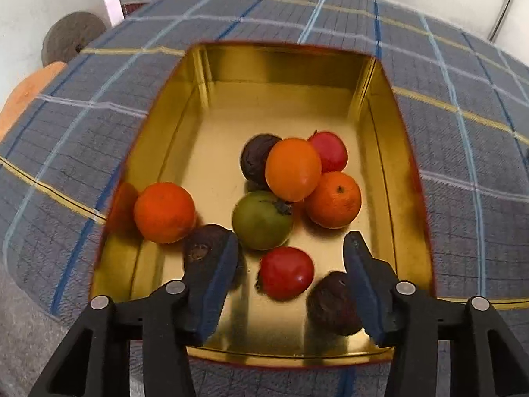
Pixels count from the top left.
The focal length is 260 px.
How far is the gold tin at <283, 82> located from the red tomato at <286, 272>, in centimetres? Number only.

18.4

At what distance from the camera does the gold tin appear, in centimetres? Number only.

25.4

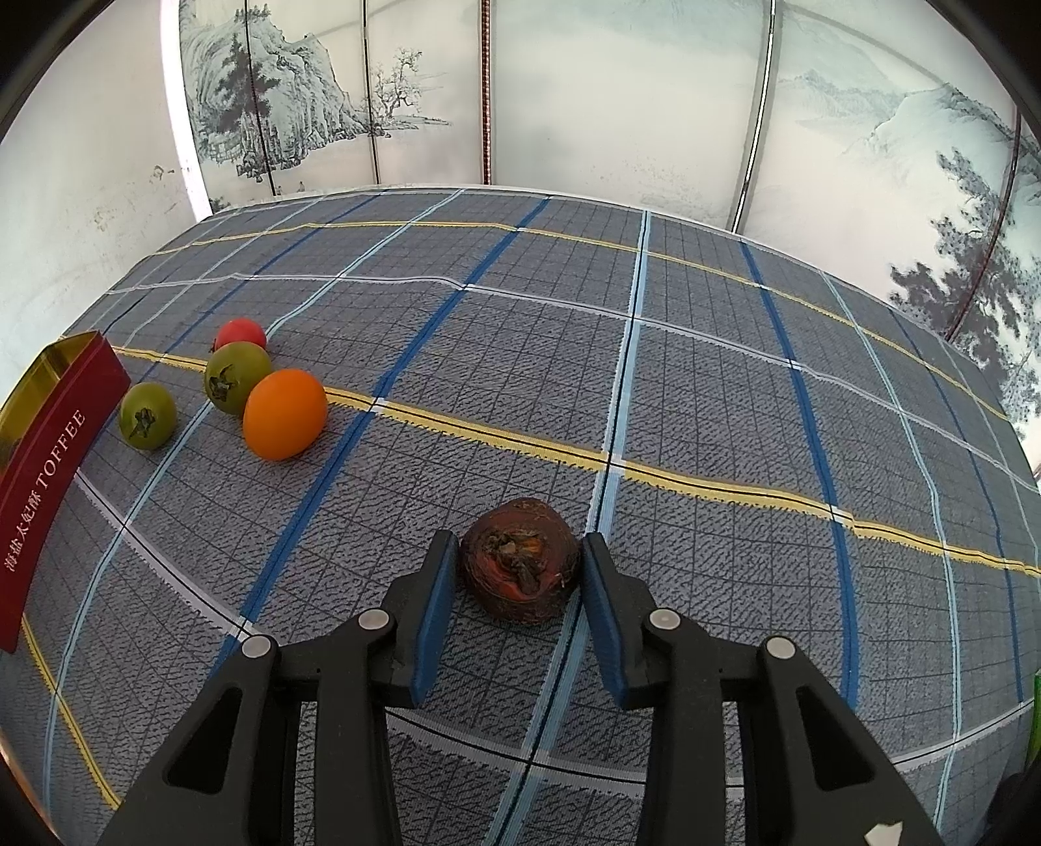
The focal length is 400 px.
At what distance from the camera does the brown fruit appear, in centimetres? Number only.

10.4

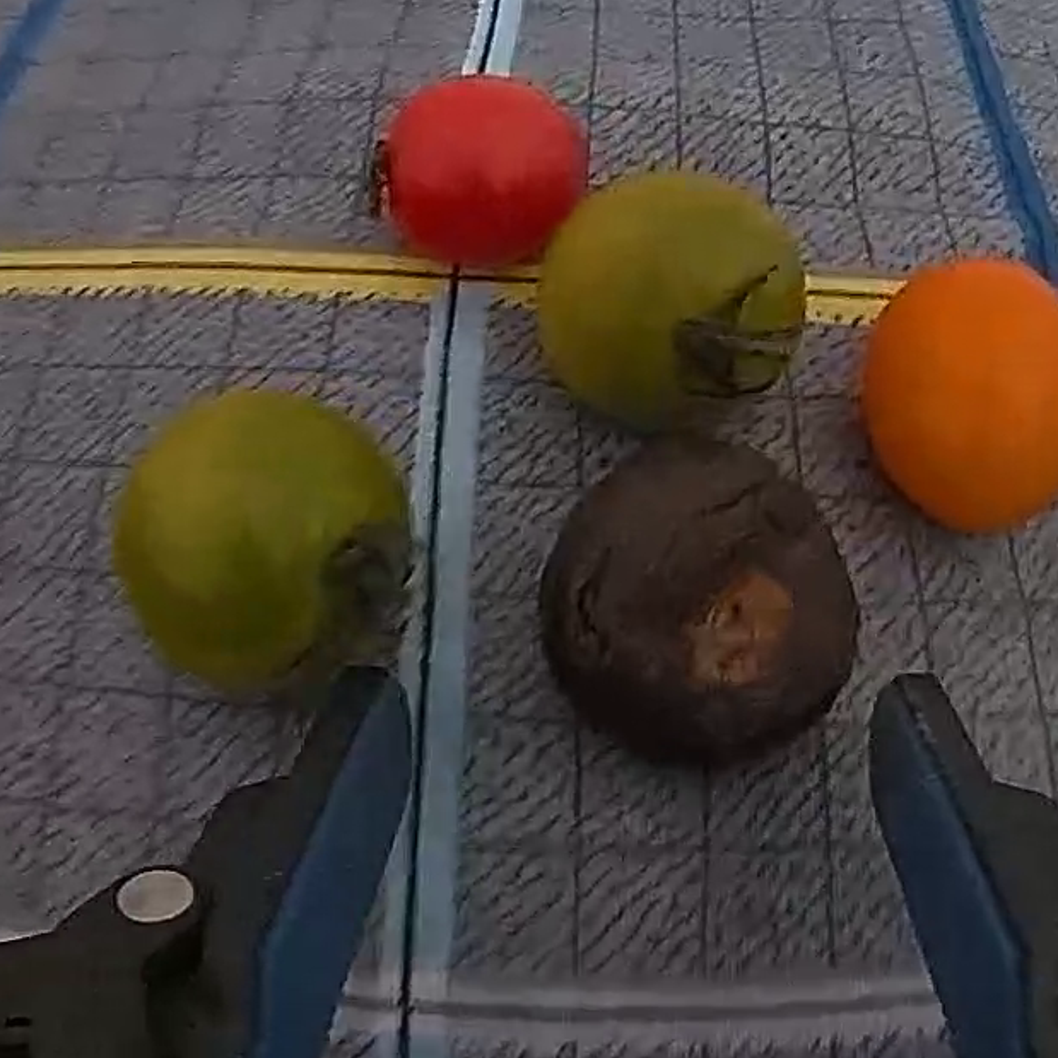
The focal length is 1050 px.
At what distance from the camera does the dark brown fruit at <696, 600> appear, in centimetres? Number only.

11.6

